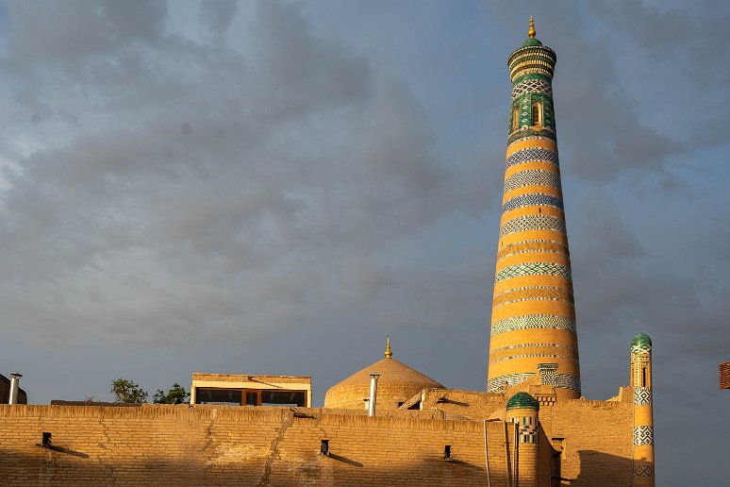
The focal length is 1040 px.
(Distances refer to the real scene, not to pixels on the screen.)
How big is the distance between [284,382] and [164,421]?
25.5 ft

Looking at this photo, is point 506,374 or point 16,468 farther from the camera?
point 506,374

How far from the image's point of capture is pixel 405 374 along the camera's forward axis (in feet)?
103

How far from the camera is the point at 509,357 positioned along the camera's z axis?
32.5 metres

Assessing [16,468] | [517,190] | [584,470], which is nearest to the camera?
[16,468]

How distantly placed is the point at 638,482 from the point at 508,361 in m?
5.96

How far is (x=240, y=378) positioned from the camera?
25.7 metres

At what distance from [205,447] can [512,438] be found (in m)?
5.57

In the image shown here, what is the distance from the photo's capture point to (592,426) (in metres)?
28.6

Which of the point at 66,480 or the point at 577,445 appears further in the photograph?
the point at 577,445

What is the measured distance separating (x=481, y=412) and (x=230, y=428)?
11.9 m

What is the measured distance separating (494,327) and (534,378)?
397 cm

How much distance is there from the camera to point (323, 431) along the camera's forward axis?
719 inches

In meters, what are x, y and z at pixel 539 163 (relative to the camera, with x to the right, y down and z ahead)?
(5.72, -2.61, 34.12)

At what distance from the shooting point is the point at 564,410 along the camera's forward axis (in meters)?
28.7

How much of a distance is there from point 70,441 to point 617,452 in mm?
16224

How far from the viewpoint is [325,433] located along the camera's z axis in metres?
18.3

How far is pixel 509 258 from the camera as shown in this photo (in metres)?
33.7

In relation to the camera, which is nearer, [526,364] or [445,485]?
[445,485]

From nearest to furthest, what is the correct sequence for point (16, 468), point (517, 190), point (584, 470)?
point (16, 468), point (584, 470), point (517, 190)

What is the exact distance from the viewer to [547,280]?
32.9 metres

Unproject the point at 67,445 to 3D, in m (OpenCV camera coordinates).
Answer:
(-5.02, 3.41, 17.61)

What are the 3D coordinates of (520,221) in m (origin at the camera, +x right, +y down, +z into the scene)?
(5.03, -0.72, 33.81)
